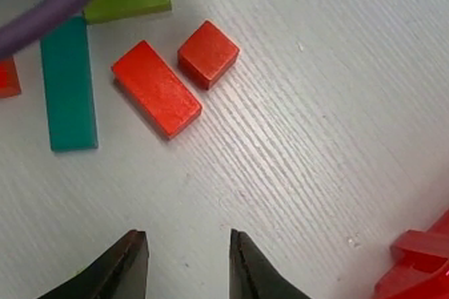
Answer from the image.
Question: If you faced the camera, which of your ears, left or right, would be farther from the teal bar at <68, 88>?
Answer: left

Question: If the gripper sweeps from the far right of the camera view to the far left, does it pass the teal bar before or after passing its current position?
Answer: after

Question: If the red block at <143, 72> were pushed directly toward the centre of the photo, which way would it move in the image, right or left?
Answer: right

